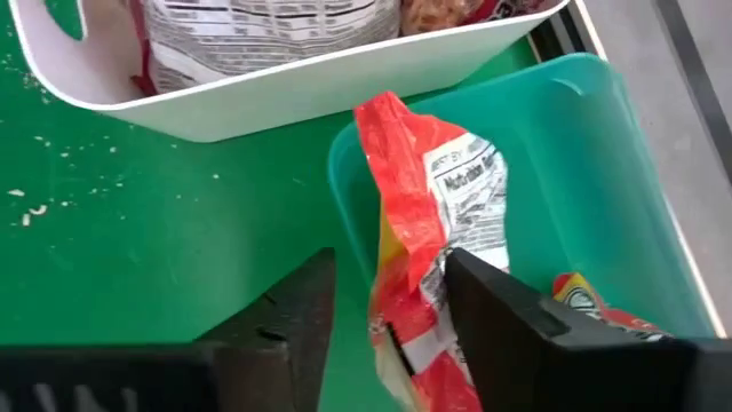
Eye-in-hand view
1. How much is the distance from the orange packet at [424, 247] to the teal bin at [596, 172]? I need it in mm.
Approximately 136 mm
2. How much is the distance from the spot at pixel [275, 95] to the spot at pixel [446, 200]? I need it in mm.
Approximately 79 mm
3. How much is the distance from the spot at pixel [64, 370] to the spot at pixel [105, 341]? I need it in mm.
Approximately 185 mm
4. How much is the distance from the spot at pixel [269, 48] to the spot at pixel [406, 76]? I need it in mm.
Approximately 64 mm
